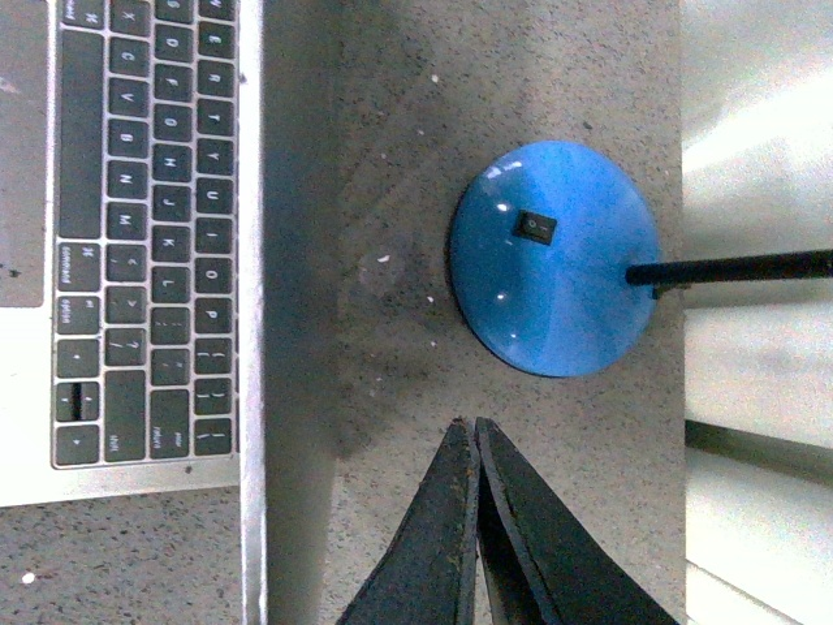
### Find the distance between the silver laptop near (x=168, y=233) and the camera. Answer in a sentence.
The silver laptop near (x=168, y=233) sits 24.5 cm from the camera.

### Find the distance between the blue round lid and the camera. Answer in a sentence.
The blue round lid appears at a camera distance of 27.8 cm.

